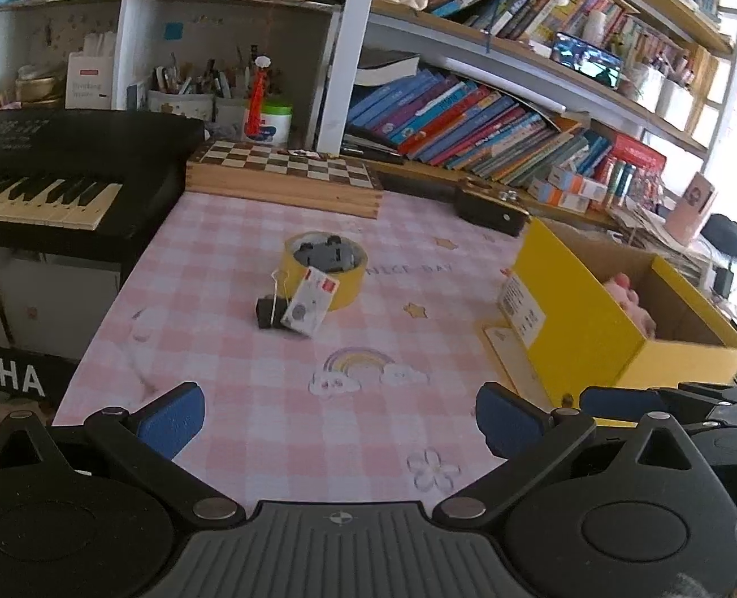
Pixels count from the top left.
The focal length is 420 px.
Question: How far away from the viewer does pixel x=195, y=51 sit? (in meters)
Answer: About 0.771 m from the camera.

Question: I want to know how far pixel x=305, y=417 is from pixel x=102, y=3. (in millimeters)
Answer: About 1024 mm apart.

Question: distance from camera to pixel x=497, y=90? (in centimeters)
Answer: The depth is 74.3 cm.

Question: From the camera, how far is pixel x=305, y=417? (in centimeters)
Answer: Roughly 29.4 cm.

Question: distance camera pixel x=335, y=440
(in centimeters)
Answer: Around 28.4 cm.

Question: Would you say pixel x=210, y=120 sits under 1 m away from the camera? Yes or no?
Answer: yes

